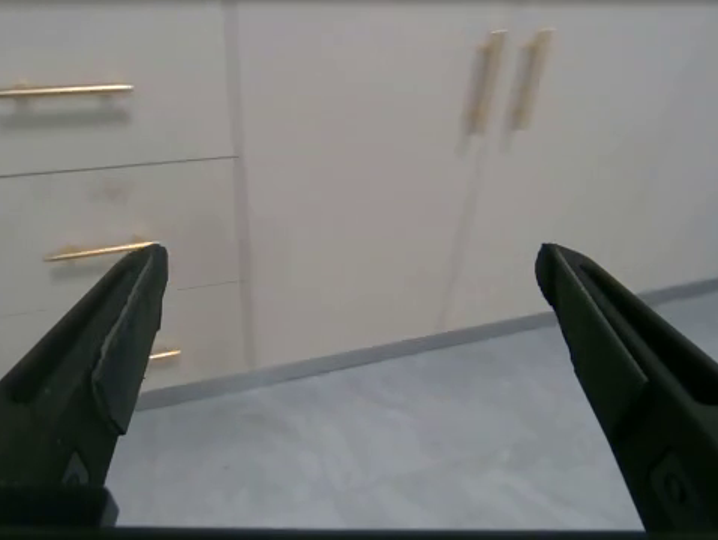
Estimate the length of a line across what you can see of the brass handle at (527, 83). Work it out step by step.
Physical span ≈ 16.1 cm
Endpoints: (516, 129), (540, 31)
Span in pixels = sqrt((540 - 516)^2 + (129 - 31)^2) = 101 px
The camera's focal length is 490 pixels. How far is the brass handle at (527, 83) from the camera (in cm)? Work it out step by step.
Distance = focal length * physical span / span in pixels = 490 * 16.1 / 101 = 78.1 cm
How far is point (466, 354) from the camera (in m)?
1.150
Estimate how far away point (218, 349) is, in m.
0.970
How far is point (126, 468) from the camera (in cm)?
90.1
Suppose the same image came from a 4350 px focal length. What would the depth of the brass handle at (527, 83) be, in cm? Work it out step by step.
Distance = focal length * physical span / span in pixels = 4350 * 16.1 / 101 = 693.4 cm
